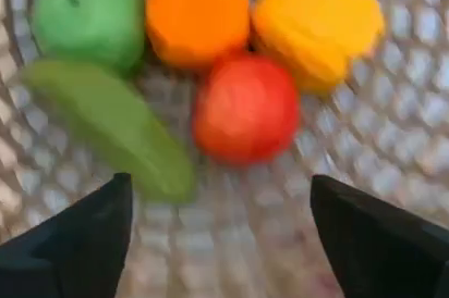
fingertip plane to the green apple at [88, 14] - 133 mm.
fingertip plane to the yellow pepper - 133 mm.
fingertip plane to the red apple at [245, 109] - 98 mm.
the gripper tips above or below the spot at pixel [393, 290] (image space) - Above.
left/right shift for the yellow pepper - Right by 66 mm.
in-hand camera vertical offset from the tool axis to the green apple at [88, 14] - Up by 45 mm.
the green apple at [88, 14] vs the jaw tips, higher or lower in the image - Higher.
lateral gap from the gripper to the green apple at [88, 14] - Left by 76 mm.
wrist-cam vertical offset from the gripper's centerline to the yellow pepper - Up by 41 mm.
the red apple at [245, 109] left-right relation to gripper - Right.
